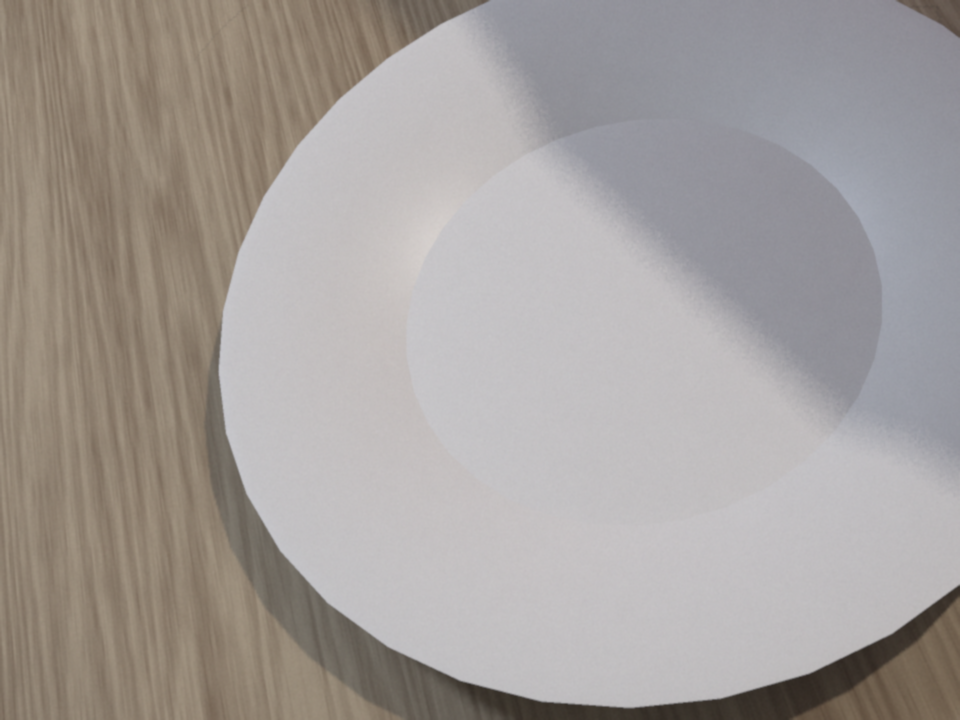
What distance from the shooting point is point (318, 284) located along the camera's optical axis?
0.299 meters

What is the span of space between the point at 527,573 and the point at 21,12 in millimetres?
240

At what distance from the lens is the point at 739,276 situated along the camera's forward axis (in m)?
0.284

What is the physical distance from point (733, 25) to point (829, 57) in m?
0.024

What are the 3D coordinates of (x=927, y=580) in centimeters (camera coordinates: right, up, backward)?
(7.7, -3.8, -23.2)

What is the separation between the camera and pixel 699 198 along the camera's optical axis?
29.6cm

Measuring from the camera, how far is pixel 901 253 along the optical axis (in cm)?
27.5

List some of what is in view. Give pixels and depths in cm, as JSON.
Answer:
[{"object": "plate", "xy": [617, 344], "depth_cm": 28.3}]

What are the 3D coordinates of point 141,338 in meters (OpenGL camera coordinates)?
(-0.080, 0.005, -0.318)

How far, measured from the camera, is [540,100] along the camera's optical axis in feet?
1.035

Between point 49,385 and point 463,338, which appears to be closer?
point 463,338

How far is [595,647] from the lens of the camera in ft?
0.791

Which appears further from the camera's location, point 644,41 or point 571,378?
point 644,41

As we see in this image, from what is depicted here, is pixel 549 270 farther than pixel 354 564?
Yes

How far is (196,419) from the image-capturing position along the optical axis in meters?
0.303

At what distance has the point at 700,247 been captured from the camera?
0.951 feet

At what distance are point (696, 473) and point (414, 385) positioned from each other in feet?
0.210

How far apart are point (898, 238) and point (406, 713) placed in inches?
5.42
